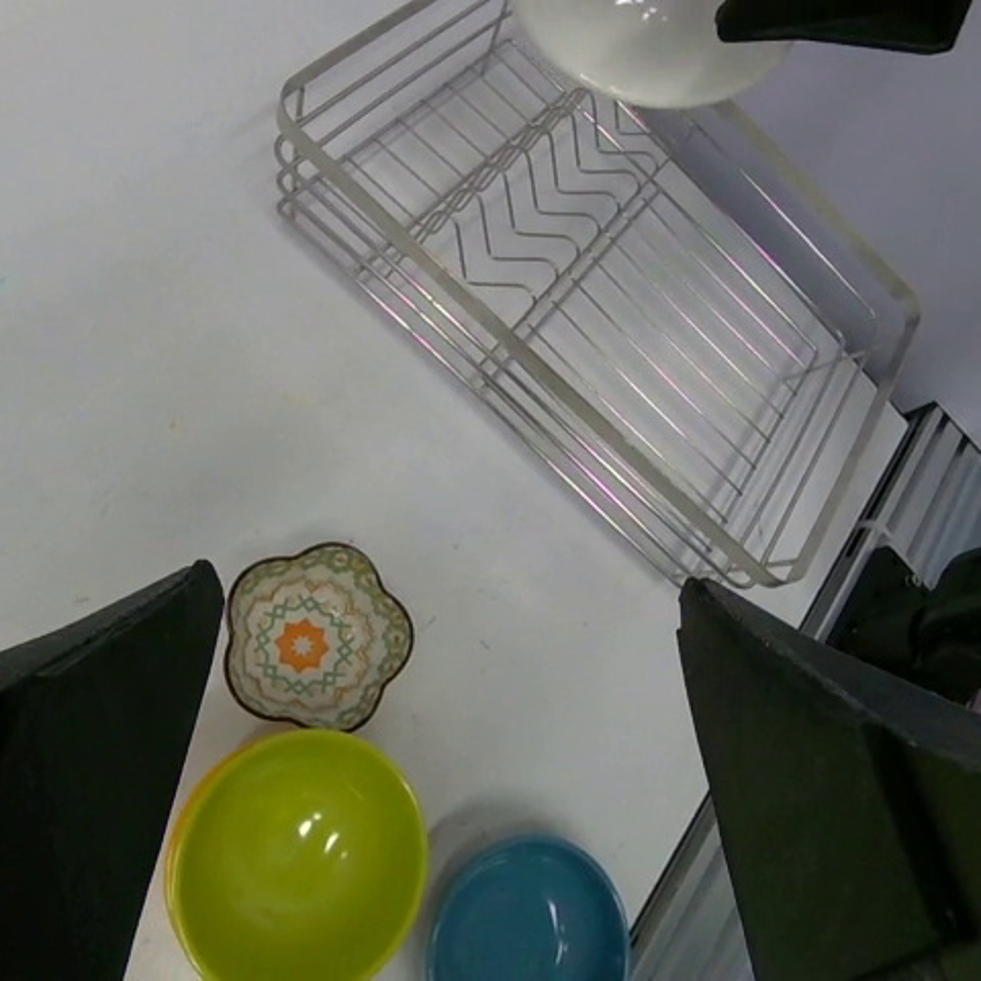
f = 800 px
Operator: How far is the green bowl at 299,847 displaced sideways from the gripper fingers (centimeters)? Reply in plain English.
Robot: I need to move sideways to line up with the green bowl at 299,847, and the move is 8.1 centimeters to the left.
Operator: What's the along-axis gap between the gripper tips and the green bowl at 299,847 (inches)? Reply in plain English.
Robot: Projected onto the approach axis, the distance from the fingertips to the green bowl at 299,847 comes to 1.2 inches.
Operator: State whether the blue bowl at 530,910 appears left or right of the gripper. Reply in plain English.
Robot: To reach the blue bowl at 530,910, the hand has to go right.
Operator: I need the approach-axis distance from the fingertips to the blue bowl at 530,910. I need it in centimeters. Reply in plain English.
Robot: Along where the gripper points, the separation between its tips and the blue bowl at 530,910 is 2.4 centimeters.
